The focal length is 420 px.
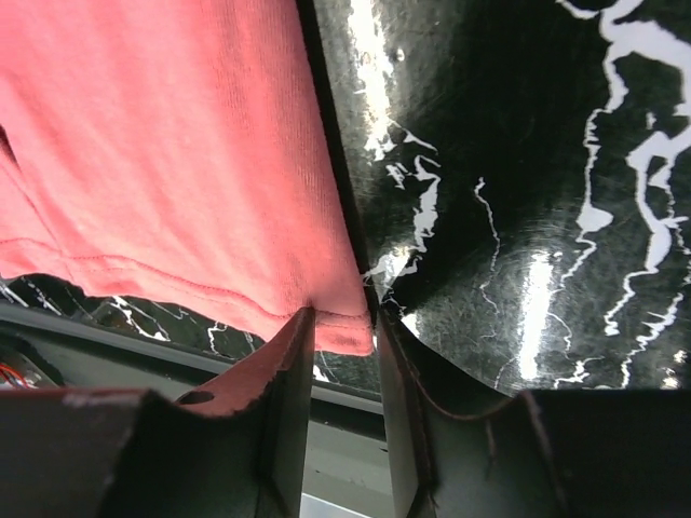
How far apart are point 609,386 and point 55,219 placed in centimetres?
21.8

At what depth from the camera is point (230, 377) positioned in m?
0.088

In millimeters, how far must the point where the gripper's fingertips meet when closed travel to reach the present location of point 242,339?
74

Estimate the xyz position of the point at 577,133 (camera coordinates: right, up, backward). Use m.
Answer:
(0.047, 0.027, -0.087)

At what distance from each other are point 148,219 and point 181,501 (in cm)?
13.4

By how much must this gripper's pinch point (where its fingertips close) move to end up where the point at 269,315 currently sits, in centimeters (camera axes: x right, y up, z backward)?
(-2.9, 0.0, -1.2)

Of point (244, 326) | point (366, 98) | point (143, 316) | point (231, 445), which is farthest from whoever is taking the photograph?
point (143, 316)

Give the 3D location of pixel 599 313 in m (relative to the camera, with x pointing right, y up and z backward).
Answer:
(0.069, -0.014, -0.115)

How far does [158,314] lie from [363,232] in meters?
0.141

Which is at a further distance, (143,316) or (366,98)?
(143,316)

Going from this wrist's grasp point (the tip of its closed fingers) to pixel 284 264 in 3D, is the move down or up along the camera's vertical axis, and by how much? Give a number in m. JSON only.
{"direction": "up", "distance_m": 0.019}

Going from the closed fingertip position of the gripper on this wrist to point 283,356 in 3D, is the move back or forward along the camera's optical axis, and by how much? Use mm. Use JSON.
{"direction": "back", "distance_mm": 49}

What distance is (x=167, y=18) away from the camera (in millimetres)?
103

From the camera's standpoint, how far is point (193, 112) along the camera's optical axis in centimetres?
11.8

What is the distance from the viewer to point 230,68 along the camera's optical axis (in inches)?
4.14

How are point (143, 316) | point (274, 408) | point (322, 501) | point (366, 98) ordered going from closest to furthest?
1. point (274, 408)
2. point (366, 98)
3. point (143, 316)
4. point (322, 501)

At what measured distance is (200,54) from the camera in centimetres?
10.6

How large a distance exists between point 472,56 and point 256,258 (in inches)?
3.56

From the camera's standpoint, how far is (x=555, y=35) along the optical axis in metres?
0.078

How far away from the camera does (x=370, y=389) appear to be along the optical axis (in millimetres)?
188

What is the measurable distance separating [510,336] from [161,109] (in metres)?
0.126

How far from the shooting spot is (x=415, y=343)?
0.358 ft

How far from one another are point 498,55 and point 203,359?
0.703 feet

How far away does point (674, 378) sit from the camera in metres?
0.121

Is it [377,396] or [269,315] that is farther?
[377,396]

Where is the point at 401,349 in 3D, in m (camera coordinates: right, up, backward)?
(0.013, -0.021, -0.105)

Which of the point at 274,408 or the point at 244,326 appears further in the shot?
the point at 244,326
